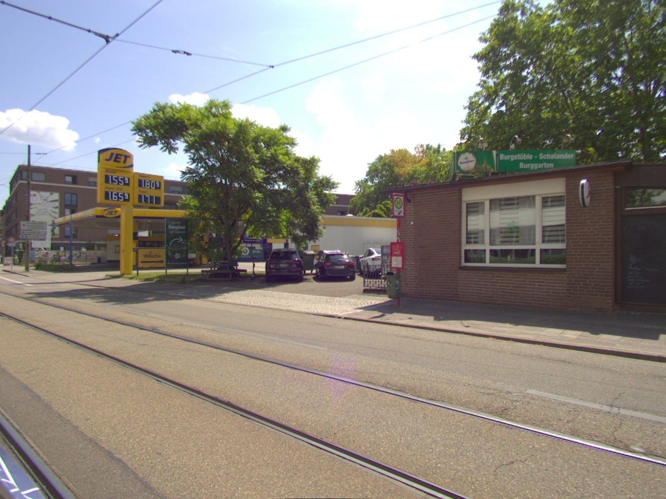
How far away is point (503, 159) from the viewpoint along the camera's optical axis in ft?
38.4

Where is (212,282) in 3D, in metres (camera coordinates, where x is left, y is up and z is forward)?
(5.89, -1.60, 20.26)

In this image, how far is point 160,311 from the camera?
1085 cm

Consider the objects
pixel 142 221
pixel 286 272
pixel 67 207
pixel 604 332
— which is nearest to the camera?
pixel 604 332

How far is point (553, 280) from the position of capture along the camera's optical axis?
10457 mm

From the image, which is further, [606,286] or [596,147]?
[596,147]

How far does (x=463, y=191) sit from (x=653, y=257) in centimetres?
471

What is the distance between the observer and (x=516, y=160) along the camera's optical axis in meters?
11.7

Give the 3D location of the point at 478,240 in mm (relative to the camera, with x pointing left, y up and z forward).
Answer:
(-4246, 265, 12199)

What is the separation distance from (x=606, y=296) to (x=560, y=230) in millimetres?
1942

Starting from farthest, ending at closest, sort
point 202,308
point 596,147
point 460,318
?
point 596,147
point 202,308
point 460,318

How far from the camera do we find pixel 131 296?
1492 cm

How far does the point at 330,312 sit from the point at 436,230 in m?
4.20

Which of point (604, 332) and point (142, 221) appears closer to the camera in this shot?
point (604, 332)

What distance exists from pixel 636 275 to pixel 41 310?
14592 mm

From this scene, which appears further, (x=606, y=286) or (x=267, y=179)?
(x=267, y=179)

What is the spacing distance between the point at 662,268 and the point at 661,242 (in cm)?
55

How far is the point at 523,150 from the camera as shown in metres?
11.7

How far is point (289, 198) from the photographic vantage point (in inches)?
823

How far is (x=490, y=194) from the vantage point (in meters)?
11.6

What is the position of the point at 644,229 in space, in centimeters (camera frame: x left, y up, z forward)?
(-710, 44, 959)

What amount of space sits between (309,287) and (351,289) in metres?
1.94

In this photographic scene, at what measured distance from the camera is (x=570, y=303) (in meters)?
10.3
